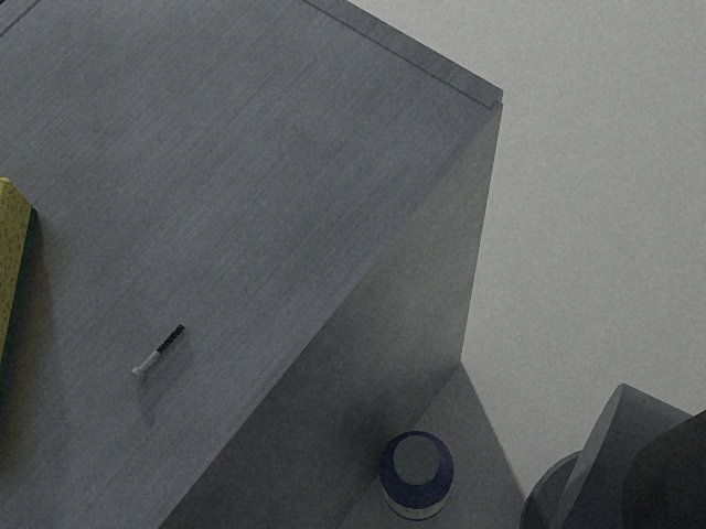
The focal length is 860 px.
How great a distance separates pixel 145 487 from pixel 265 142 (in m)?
0.145

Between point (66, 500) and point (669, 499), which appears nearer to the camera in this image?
point (66, 500)

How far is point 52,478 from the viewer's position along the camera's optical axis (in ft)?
1.013

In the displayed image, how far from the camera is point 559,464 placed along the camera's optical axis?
636 millimetres

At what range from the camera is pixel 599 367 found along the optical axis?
697 millimetres

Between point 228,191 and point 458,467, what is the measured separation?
1.299 ft

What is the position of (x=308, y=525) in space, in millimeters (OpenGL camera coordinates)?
(-28, -164, -543)

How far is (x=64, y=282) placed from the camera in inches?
13.35

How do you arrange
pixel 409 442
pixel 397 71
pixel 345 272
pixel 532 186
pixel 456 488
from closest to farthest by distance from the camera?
1. pixel 345 272
2. pixel 397 71
3. pixel 409 442
4. pixel 456 488
5. pixel 532 186

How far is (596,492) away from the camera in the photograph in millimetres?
437

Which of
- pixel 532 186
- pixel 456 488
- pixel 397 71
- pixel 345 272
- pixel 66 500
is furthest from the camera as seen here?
pixel 532 186

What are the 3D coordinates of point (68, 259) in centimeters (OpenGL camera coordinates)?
(-11.3, 0.2, -34.3)

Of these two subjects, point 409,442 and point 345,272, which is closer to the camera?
point 345,272

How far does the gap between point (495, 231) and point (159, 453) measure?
49.0 centimetres

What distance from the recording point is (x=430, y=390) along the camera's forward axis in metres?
0.651

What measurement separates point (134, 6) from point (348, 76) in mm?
107

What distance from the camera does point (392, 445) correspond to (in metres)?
0.594

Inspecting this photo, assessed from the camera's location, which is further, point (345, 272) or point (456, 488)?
point (456, 488)

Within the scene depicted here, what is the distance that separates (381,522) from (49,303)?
39.7cm

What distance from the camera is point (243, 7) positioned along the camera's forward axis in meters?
0.387

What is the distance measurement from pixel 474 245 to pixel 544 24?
43.6 centimetres

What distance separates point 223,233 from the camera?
34.3 centimetres

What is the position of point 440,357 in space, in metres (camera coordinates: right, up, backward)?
(0.061, -0.065, -0.600)
